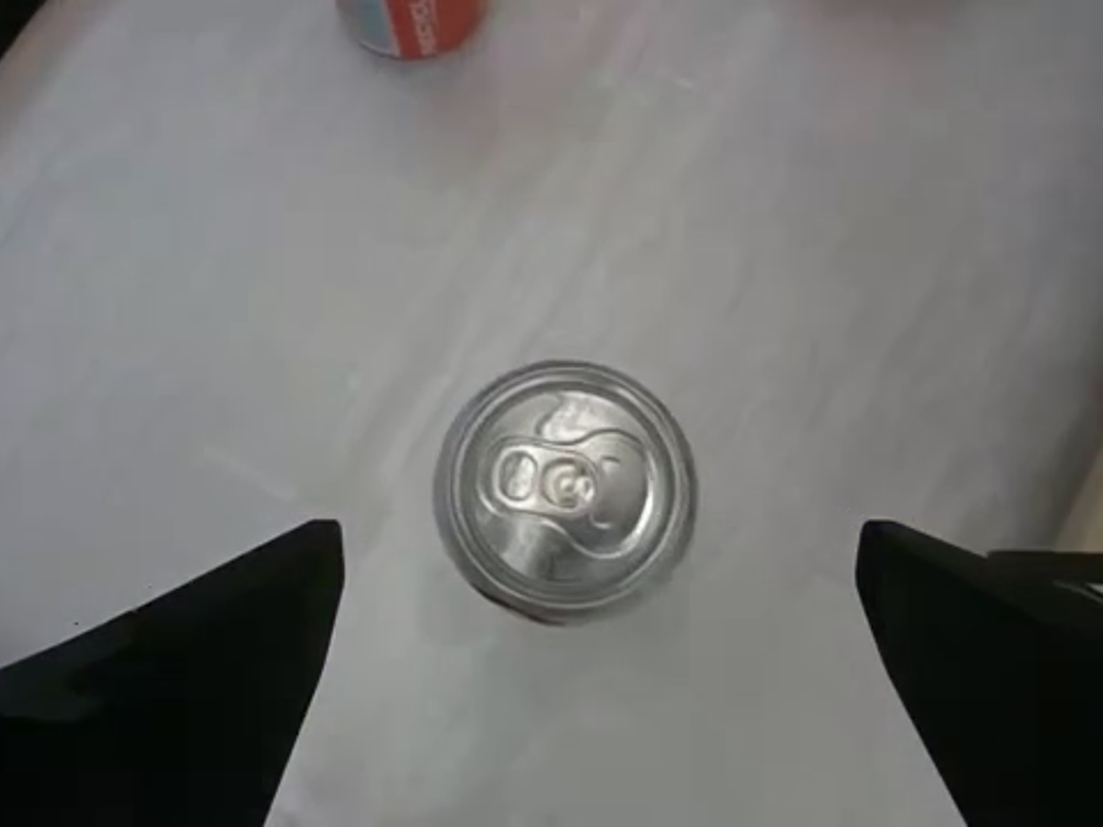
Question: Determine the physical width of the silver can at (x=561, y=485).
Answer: 6 cm

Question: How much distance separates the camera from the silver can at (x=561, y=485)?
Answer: 17 cm

